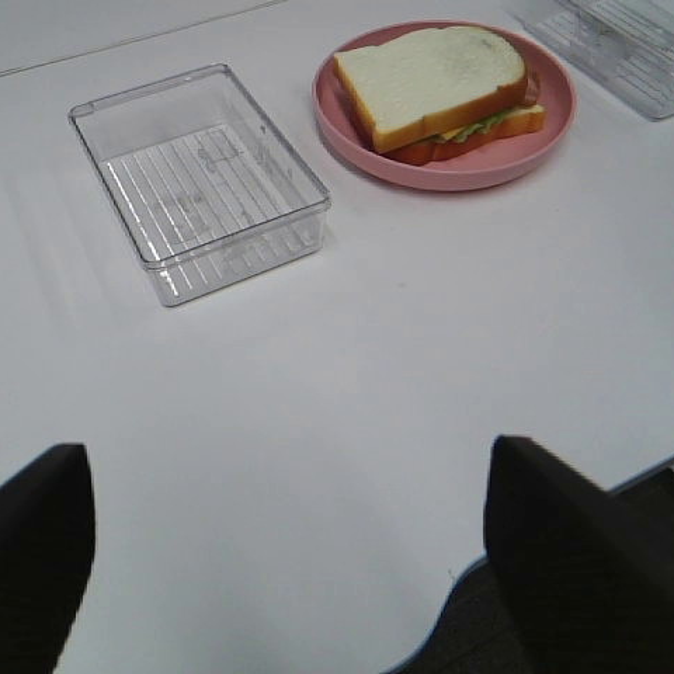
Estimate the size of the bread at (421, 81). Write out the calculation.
Real size ≈ 13.8 cm
Edge pixels: (352, 105), (514, 49)
Size in the image = √((514 − 352)² + (105 − 49)²) = 171 px
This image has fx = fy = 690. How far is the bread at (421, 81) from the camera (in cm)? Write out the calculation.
Depth = focal length × real size ÷ size in the image = 690 × 13.8 ÷ 171 = 55.7 cm
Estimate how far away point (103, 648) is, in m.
0.332
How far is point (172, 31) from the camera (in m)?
0.698
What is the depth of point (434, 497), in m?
0.374
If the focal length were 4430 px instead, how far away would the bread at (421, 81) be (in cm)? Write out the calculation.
Depth = focal length × real size ÷ size in the image = 4430 × 13.8 ÷ 171 = 357.5 cm
